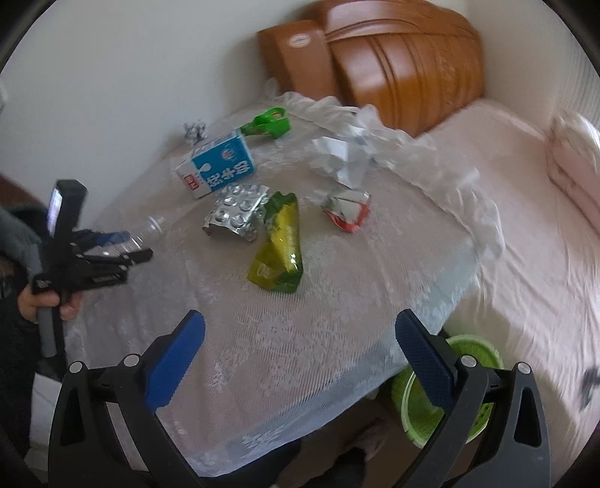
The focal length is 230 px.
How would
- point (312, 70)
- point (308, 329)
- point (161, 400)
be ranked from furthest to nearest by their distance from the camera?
point (312, 70), point (308, 329), point (161, 400)

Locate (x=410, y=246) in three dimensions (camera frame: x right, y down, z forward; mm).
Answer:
(118, -1, 227)

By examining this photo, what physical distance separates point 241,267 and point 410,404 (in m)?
0.600

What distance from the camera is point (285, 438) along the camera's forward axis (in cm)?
19.5

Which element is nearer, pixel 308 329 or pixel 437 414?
pixel 308 329

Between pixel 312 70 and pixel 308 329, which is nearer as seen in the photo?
pixel 308 329

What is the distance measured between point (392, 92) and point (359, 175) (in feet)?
1.637

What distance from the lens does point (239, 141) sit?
0.287 meters

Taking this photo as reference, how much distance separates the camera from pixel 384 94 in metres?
0.538

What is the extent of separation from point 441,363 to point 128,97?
2.112ft

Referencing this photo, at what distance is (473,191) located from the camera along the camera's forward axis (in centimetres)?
23.1

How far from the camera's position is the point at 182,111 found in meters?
0.440

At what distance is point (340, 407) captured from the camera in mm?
208

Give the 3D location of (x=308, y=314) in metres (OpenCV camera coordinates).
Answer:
(0.008, 0.064, 0.215)

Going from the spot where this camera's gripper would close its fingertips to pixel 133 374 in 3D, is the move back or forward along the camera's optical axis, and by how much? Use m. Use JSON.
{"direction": "back", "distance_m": 0.073}

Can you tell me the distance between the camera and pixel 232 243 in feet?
0.914

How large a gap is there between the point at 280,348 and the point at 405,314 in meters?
0.138

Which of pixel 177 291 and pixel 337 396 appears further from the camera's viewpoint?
pixel 177 291

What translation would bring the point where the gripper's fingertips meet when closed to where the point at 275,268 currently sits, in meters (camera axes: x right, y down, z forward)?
(-0.025, -0.016, 0.102)

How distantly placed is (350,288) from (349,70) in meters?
0.555

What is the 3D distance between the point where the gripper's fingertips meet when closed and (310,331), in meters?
0.087

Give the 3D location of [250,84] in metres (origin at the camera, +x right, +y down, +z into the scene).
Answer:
(-0.128, -0.426, 0.485)

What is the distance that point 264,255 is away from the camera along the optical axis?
245 mm

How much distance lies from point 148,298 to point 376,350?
0.289m

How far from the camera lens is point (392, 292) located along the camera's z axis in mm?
207

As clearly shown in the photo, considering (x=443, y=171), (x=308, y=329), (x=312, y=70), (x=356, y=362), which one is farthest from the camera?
(x=312, y=70)

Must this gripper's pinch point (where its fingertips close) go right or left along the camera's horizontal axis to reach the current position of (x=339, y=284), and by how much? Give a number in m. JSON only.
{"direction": "right", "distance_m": 0.038}
